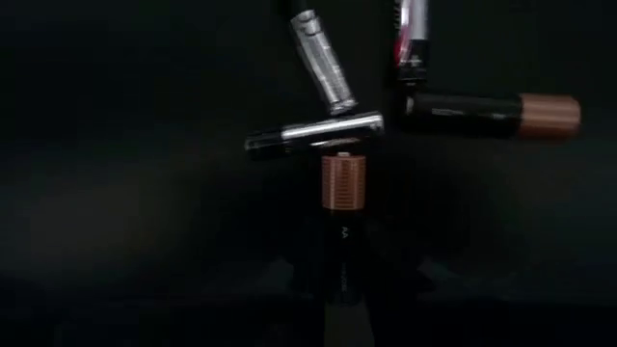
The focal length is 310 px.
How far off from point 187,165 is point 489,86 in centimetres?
10.7

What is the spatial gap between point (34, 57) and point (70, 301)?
88 mm

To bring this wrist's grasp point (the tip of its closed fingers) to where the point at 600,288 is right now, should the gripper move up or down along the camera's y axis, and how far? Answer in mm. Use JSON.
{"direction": "down", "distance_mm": 22}

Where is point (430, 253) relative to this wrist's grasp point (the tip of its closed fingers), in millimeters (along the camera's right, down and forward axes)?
(33, 9, 2)

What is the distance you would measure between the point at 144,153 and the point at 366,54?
0.274ft

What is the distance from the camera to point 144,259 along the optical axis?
4.46 inches

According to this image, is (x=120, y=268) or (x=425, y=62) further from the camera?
(x=120, y=268)

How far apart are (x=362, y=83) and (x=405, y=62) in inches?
0.63

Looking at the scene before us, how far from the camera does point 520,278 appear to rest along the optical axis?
113 millimetres

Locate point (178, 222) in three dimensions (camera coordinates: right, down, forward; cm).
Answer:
(-4.7, 1.6, 11.1)

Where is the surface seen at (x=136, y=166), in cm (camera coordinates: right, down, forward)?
(-6.2, -0.4, 11.0)

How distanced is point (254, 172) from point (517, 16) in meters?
0.10

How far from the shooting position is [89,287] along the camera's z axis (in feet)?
0.38

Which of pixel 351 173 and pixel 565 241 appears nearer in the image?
pixel 351 173

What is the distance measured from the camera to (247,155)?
106mm

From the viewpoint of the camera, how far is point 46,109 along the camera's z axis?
107 millimetres

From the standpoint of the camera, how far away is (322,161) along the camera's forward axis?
9.4 centimetres

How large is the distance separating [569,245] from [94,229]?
6.78 inches

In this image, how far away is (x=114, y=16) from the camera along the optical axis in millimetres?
103

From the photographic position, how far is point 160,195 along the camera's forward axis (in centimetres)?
11.1

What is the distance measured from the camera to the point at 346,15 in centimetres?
10.1

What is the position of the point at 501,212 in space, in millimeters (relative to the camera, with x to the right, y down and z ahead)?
(68, 13, 110)

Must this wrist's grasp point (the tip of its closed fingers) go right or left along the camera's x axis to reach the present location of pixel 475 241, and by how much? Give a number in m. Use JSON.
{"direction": "right", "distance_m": 0.049}

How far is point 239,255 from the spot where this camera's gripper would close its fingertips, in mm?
36

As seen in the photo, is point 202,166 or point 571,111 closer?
point 571,111
